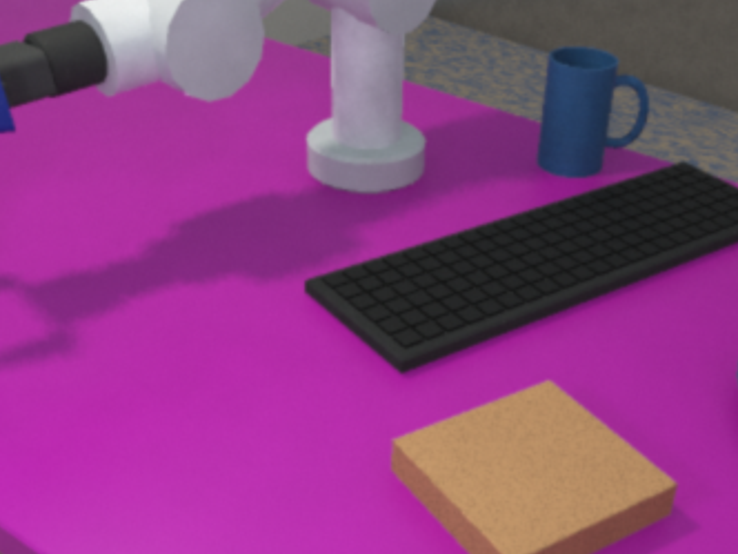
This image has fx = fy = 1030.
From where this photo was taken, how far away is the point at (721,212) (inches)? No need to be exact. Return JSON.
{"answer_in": 36}
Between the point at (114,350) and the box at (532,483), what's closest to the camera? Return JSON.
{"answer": "box at (532,483)"}
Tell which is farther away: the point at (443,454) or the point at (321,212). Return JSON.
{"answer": "point at (321,212)"}
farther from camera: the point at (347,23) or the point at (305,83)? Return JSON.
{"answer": "point at (305,83)"}
